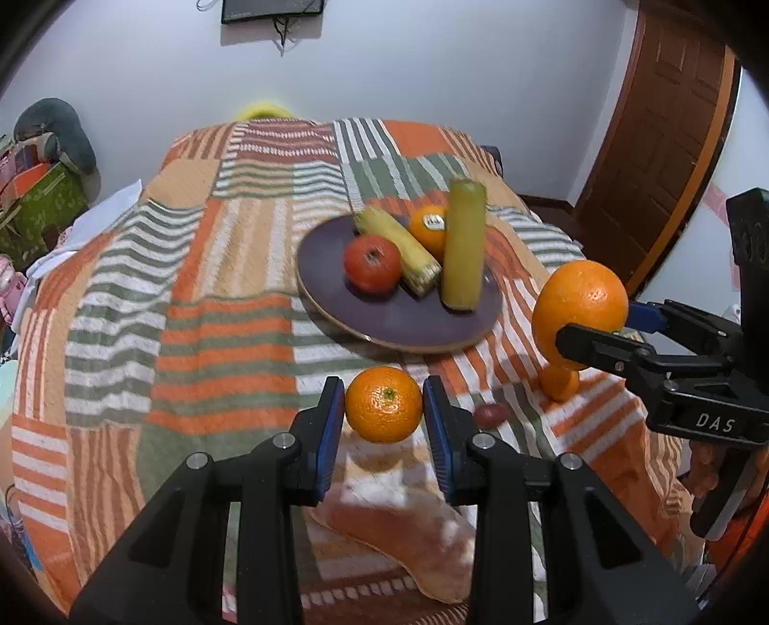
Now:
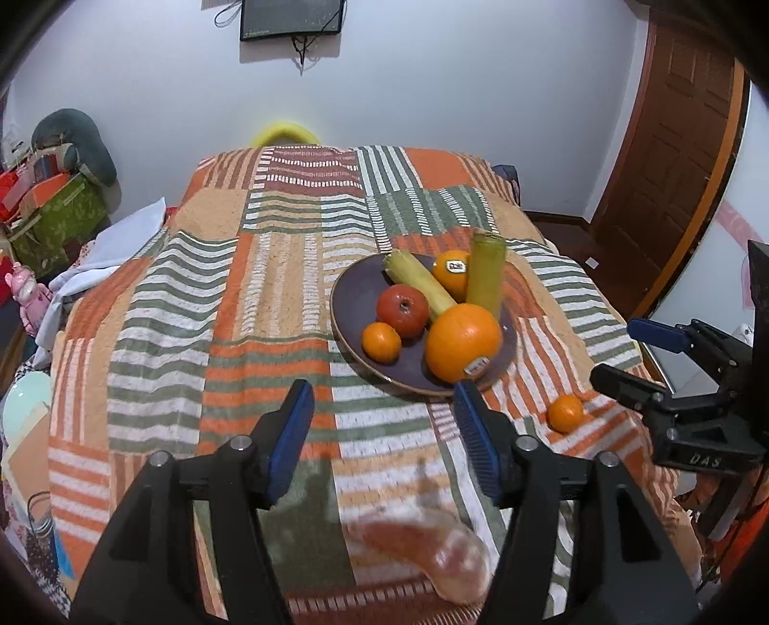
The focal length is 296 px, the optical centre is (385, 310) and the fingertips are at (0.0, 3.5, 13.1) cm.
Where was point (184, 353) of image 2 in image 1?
[141, 316]
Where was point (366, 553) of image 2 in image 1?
[332, 541]
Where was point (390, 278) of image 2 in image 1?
[360, 234]
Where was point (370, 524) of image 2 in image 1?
[335, 506]
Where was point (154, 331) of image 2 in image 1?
[113, 296]
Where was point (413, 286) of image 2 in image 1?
[384, 237]
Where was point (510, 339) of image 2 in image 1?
[494, 298]
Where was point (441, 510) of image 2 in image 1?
[421, 490]
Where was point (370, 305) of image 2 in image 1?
[337, 257]
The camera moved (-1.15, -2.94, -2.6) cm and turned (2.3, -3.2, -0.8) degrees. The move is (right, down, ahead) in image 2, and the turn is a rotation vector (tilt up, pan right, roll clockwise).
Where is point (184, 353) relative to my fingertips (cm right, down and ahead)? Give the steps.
In image 1: (141, 316)
Lens distortion: too large to triangulate
Estimated depth ≈ 22.4 cm
Right of the camera ≈ -18.5 cm
Down from the camera ≈ 4.0 cm
From the fingertips = (right, down, depth) − fingertips = (-18.5, 4.0, 22.4) − (0.0, 3.5, 13.1) = (-18.5, 0.5, 9.3) cm
Between the fingers? no
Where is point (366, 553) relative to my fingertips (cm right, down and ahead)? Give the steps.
In image 1: (332, 541)
Lens distortion: too large to triangulate
Estimated depth ≈ 14.5 cm
Right of the camera ≈ -1.2 cm
Down from the camera ≈ 15.9 cm
From the fingertips = (right, down, depth) − fingertips = (-1.2, 15.9, 14.5) − (0.0, 3.5, 13.1) = (-1.2, 12.4, 1.4) cm
Between the fingers? no
